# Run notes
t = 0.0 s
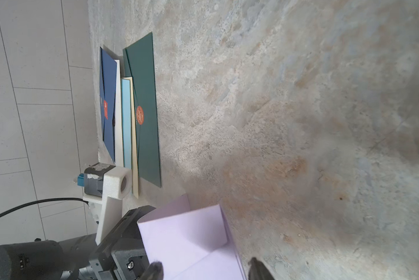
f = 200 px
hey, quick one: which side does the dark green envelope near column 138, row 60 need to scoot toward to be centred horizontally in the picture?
Right

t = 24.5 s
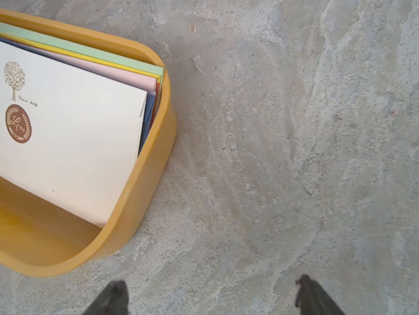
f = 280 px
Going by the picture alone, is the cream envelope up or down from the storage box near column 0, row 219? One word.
Up

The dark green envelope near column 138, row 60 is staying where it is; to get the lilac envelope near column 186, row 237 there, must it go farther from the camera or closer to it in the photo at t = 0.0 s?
Farther

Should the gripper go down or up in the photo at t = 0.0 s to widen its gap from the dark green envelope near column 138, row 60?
Down

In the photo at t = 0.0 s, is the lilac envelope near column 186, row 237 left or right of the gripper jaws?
Left

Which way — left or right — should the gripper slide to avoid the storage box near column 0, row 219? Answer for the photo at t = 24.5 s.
Right

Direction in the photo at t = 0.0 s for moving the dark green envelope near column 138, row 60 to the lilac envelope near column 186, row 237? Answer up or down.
Down

